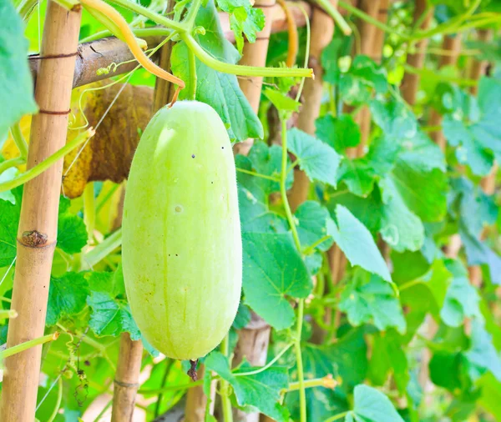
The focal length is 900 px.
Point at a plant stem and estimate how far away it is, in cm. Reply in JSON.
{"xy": [240, 67], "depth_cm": 96.1}
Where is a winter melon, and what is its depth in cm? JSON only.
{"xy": [182, 231], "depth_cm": 93.3}
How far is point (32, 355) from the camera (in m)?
0.99
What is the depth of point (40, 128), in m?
0.93
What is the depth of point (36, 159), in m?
0.93
